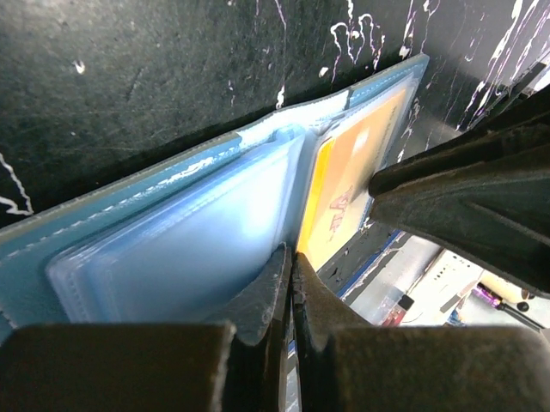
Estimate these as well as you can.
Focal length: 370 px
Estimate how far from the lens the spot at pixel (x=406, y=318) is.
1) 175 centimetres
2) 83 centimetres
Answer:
2
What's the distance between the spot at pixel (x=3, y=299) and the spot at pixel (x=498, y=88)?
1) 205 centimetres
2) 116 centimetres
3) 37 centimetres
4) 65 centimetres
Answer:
3
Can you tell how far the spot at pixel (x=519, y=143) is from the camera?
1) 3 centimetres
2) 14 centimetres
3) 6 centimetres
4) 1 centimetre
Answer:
2
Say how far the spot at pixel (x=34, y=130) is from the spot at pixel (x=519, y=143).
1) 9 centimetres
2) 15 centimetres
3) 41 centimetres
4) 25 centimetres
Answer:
2
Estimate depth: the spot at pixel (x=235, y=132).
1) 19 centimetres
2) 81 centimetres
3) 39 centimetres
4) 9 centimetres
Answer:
4
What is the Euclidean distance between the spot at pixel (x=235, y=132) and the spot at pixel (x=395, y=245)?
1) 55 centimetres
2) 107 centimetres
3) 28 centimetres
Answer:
3
